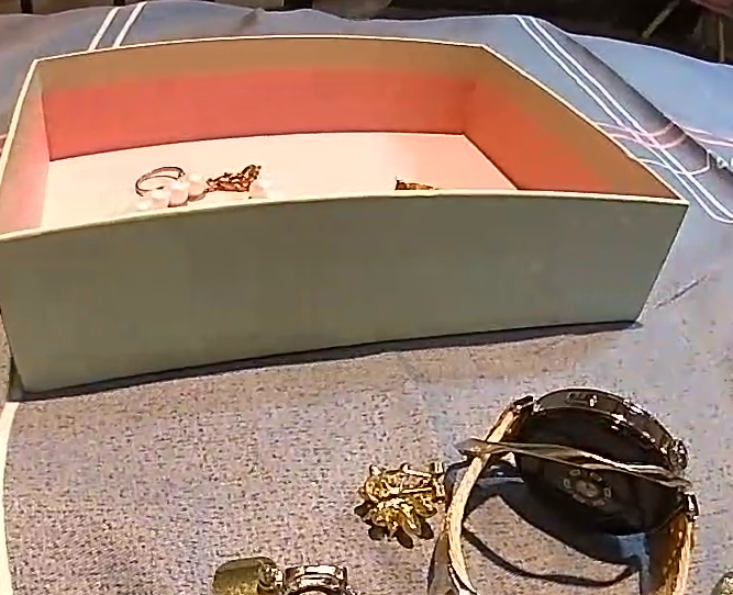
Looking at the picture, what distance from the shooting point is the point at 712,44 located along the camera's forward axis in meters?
2.615

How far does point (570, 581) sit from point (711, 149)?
0.316 metres

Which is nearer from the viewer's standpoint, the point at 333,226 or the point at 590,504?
the point at 590,504

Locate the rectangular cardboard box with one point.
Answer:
(314, 293)

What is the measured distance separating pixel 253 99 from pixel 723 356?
8.26 inches

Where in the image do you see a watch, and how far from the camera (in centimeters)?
(578, 535), 14.5 centimeters

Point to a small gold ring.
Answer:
(413, 187)

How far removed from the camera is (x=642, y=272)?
0.677 ft

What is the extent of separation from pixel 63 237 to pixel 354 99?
18.6 centimetres

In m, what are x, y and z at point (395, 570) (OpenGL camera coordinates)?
(0.006, -0.056, -0.131)

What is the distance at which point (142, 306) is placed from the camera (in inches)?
6.18

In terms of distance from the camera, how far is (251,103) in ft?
0.932

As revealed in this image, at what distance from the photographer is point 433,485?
0.478 feet

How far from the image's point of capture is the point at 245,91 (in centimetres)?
28.0

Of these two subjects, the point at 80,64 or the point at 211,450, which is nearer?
the point at 211,450

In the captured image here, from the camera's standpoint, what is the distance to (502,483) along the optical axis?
0.506 feet

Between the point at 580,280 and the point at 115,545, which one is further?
the point at 580,280

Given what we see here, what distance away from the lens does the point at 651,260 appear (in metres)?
0.205

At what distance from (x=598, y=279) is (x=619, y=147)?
53 millimetres

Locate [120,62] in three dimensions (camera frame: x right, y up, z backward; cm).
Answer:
(-9.5, 10.1, -25.3)

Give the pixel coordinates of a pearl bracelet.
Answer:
(193, 183)

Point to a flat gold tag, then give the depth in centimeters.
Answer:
(245, 590), 12.0 centimeters
